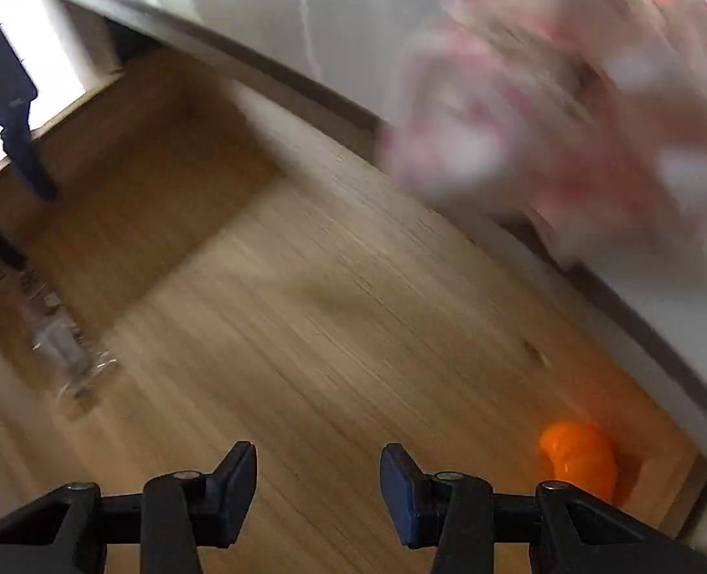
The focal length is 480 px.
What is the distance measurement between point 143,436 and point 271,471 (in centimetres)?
8.2

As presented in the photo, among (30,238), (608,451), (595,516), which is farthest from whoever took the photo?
(30,238)

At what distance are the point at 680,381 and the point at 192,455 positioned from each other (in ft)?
0.811

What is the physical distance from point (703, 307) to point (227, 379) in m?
0.248

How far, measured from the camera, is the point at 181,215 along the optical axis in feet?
1.071

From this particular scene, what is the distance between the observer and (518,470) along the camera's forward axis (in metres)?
0.249

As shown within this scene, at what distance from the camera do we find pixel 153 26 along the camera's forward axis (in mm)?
179

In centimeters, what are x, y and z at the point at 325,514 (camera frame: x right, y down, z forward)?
(-1.4, 12.3, 24.1)

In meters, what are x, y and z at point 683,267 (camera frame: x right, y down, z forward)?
(0.080, -0.007, 0.097)

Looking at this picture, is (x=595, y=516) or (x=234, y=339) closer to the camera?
(x=595, y=516)

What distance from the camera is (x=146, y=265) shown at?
310 millimetres

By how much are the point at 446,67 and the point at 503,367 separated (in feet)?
0.735

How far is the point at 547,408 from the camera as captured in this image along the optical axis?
264 mm

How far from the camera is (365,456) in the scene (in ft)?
0.843

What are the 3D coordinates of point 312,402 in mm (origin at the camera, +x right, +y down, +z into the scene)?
(-24, 66, 271)

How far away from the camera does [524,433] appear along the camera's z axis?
10.18 inches

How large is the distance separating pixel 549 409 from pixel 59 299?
0.334 meters

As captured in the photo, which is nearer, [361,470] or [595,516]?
[595,516]

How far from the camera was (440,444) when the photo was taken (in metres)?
0.260

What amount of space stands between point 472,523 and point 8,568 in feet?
0.250

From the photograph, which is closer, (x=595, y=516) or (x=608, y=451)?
(x=595, y=516)

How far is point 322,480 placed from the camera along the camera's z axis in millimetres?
250

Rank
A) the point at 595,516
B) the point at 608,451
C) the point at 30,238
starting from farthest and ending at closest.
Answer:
1. the point at 30,238
2. the point at 608,451
3. the point at 595,516
